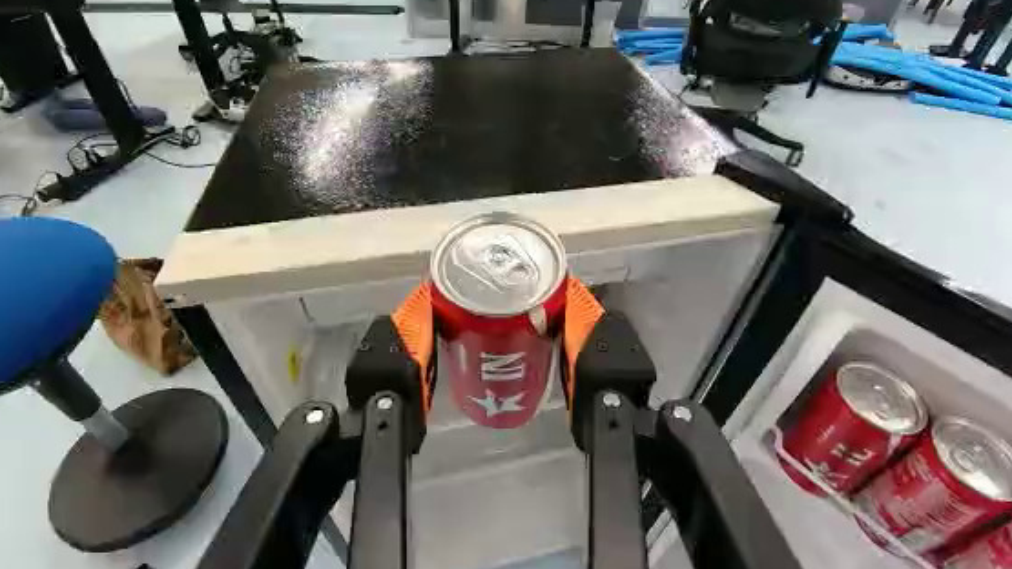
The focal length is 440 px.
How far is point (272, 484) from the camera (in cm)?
10.4
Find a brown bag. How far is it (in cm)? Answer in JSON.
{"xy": [146, 318], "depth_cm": 104.2}
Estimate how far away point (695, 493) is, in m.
0.106
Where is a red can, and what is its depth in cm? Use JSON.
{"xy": [500, 351], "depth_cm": 16.4}
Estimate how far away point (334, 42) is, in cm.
316.6
